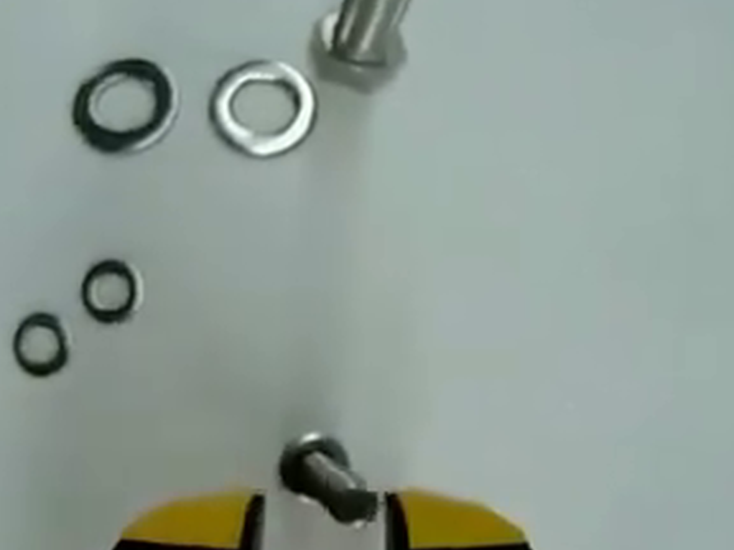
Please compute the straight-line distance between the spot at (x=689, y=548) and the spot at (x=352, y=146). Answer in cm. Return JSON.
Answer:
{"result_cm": 21.0}
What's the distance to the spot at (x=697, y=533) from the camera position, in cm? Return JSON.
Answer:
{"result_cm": 17.7}
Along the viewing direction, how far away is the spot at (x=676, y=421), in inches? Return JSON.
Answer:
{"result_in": 7.2}
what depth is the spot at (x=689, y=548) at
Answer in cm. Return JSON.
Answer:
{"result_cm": 17.5}
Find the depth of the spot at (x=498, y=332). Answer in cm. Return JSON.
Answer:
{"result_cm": 17.1}
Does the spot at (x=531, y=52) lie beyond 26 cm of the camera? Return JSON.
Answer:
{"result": false}
